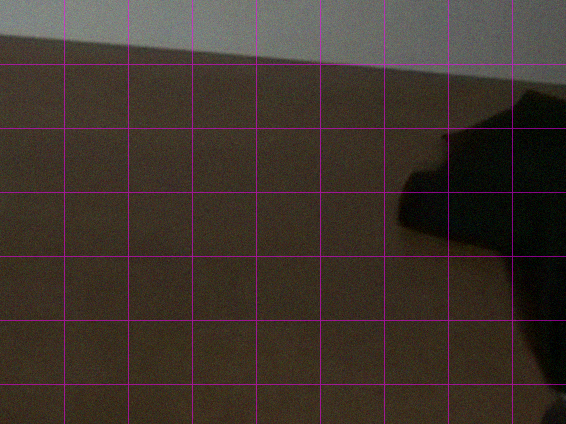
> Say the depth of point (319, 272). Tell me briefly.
Point (319, 272) appears at a camera distance of 398 millimetres.
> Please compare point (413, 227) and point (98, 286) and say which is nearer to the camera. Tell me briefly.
Of point (413, 227) and point (98, 286), nearest the camera position is point (98, 286).
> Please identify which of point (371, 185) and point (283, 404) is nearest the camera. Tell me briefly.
Measured from the camera, the closer of point (371, 185) and point (283, 404) is point (283, 404).
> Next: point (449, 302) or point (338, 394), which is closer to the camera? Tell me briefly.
Looking at point (449, 302) and point (338, 394), what sits nearer the lens is point (338, 394).
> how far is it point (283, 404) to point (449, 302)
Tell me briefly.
Going straight from point (283, 404) to point (449, 302) covers 112 millimetres.
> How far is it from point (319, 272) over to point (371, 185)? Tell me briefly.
Going straight from point (319, 272) to point (371, 185) covers 97 millimetres.
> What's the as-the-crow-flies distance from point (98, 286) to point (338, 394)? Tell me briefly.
The estimated distance from point (338, 394) to point (98, 286) is 122 millimetres.
